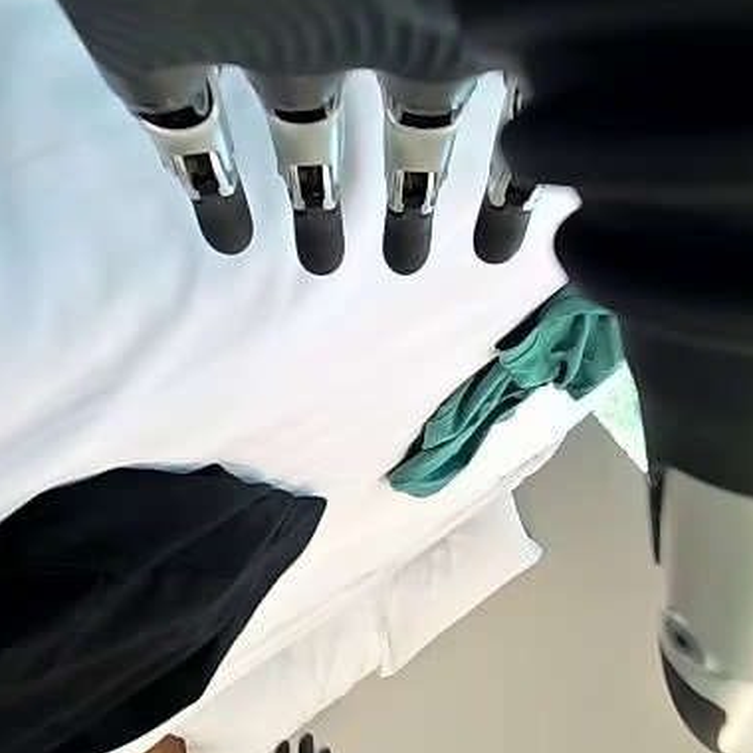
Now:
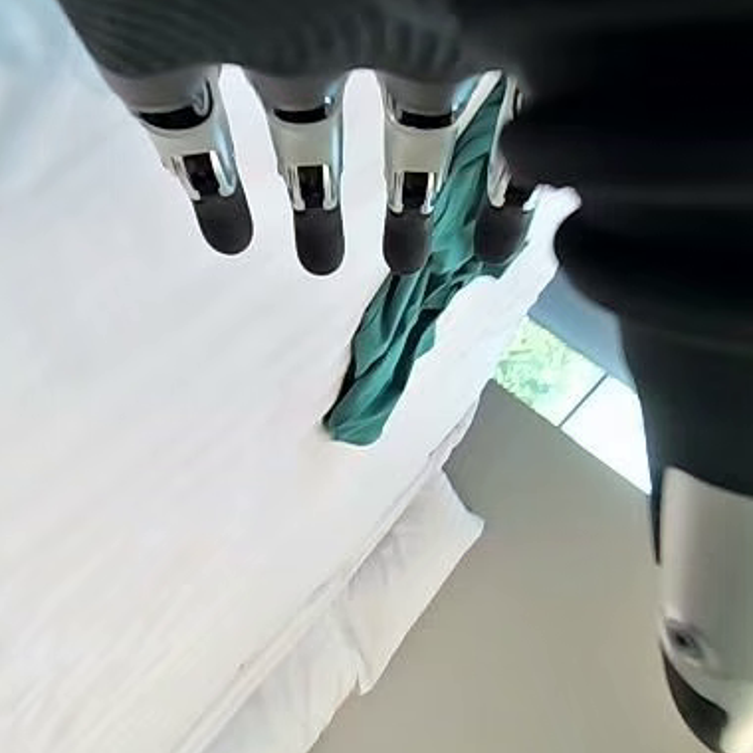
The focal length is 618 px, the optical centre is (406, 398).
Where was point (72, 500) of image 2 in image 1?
hidden
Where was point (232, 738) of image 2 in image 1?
[258, 680]
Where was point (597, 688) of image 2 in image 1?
[601, 746]
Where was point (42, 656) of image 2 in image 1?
hidden
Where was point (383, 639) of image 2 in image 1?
[411, 634]
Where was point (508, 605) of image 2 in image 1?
[537, 640]
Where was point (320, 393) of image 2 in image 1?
[385, 457]
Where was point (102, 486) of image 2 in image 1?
hidden
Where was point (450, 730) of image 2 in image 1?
[450, 737]
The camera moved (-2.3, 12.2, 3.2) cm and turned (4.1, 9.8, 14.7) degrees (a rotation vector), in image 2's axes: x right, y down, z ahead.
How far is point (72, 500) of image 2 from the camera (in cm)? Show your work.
Match in image 1: hidden, so can't triangulate
Depth ≈ 35.4 cm
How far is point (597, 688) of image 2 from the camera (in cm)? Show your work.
Match in image 1: (601, 746)
Lens distortion: small
Without the rotation = (601, 746) rotated by (-4.1, -9.8, -14.7) degrees = (581, 739)
Disparity in y = 739 - 688 = 51 px
Pixels from centre = 739 - 398 = 341 px
Depth = (focal length × move down - pixels from centre × move ahead) / disparity = (618 × 12.2 - 341 × 3.2) / 51 = (7539.6 - 1091.2) / 51 = 6448.4 / 51 = 126.4 cm
